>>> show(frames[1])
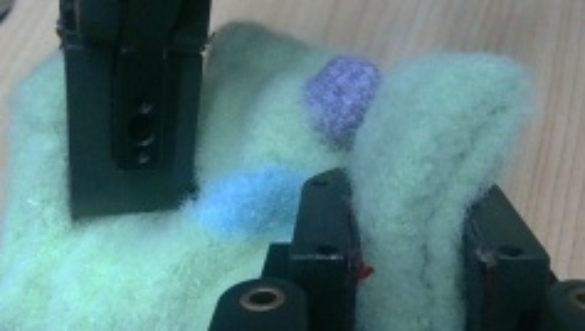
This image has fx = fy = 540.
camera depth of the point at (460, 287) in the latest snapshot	0.08m.
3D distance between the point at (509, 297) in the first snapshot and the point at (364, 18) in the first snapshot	0.19m.
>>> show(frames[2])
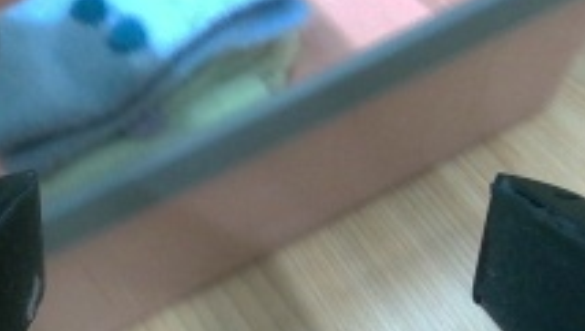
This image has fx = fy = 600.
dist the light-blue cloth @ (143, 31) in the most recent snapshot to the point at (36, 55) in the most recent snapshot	0.03m.
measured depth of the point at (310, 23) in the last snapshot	0.29m.
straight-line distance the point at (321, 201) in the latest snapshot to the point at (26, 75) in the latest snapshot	0.10m.
